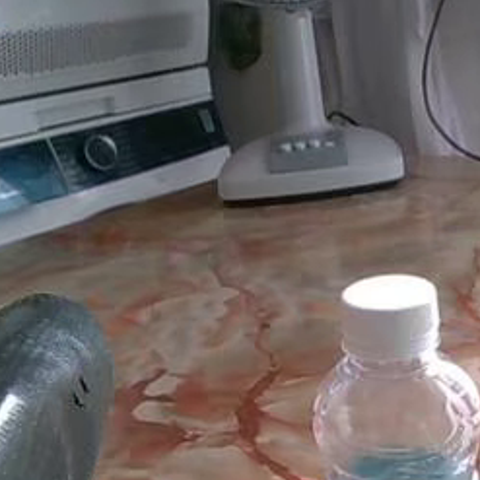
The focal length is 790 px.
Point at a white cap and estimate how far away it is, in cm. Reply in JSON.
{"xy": [389, 317], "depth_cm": 22.8}
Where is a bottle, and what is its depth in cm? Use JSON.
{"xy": [399, 411], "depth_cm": 23.7}
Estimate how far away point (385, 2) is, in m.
1.130
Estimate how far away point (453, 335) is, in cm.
53.6
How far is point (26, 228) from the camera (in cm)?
105.8
